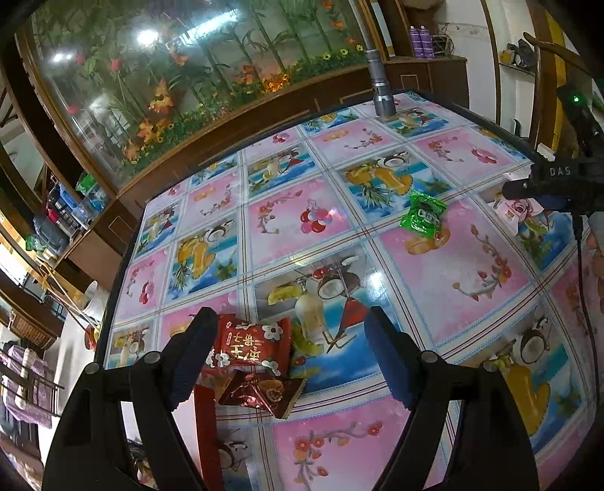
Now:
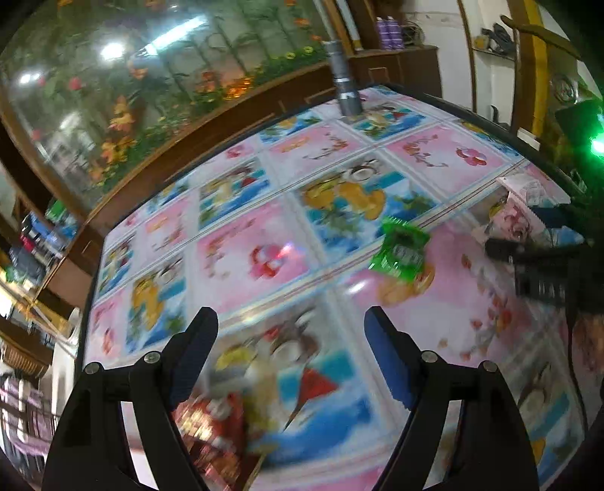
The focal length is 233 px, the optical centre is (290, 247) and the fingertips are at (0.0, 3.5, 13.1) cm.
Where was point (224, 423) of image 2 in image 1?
[273, 346]
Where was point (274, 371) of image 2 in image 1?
[320, 303]
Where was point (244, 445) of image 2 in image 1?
[289, 369]
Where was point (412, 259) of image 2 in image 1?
[432, 220]
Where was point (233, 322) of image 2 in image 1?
[285, 265]
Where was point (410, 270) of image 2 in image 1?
[431, 228]
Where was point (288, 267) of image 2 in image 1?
[333, 226]
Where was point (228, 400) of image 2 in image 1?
[278, 326]
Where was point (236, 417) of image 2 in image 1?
[285, 340]
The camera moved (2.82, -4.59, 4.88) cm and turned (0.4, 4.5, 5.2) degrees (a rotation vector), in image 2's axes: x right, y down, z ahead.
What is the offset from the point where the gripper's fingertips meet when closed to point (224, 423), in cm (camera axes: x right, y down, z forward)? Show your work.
Same point in image 1: (273, 346)
Lens distortion: too large to triangulate
Estimated depth ≈ 13.0 cm
Right of the camera ≈ -4.8 cm
Down from the camera ≈ 12.9 cm
From the fingertips = (right, down, depth) - fingertips = (-4.8, 12.9, 13.0) - (0.0, 3.5, 13.1) = (-4.8, 9.4, -0.1) cm
Would the fingertips close on that exact spot? no
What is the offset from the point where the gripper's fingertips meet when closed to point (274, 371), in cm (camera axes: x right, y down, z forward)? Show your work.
Same point in image 1: (320, 303)
Lens distortion: too large to triangulate
Estimated depth ≈ 16.3 cm
Right of the camera ≈ -1.3 cm
Down from the camera ≈ 9.7 cm
From the fingertips = (right, down, depth) - fingertips = (-1.3, 9.7, 16.3) - (0.0, 3.5, 13.1) = (-1.3, 6.2, 3.2) cm
Would the fingertips close on that exact spot? no
